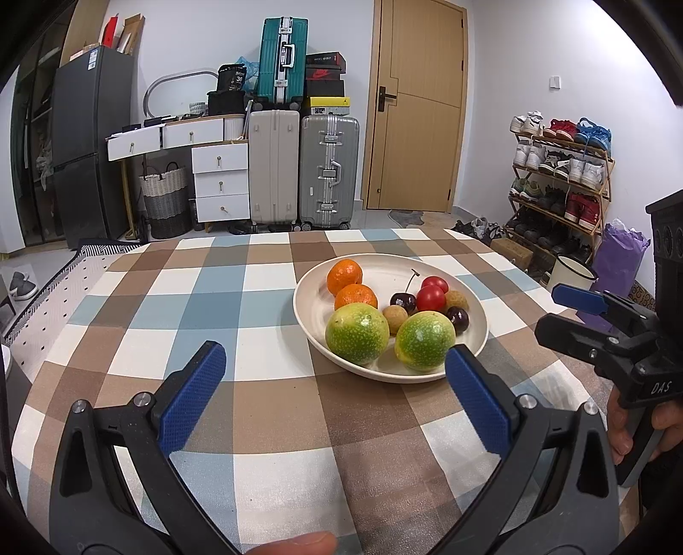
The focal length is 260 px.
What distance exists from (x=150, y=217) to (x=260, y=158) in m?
0.824

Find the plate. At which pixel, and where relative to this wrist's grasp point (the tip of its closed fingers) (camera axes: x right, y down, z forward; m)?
(311, 299), offset (-0.023, -0.002, 0.140)

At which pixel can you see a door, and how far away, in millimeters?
(420, 106), 1814 millimeters

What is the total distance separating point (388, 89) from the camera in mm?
1707

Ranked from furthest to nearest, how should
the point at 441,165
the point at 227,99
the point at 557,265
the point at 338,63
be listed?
1. the point at 441,165
2. the point at 338,63
3. the point at 227,99
4. the point at 557,265

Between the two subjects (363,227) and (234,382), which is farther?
(363,227)

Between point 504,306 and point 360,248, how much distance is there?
0.772 ft

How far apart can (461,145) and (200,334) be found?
2.530 metres

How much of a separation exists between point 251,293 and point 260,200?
133.4 cm

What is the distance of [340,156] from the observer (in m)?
1.436

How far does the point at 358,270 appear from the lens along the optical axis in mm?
277

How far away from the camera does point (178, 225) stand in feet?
4.825

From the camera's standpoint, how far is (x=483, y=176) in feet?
6.242

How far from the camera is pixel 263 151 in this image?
4.452 ft

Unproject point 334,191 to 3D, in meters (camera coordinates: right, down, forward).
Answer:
(-0.001, -0.460, 1.532)

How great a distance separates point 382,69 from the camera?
161.1 centimetres

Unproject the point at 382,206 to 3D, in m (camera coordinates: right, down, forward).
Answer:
(0.417, -0.532, 2.212)

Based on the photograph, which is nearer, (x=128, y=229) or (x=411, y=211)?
(x=128, y=229)

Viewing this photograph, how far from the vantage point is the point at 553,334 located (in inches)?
4.01

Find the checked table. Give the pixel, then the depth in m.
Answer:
(255, 409), 0.164 m
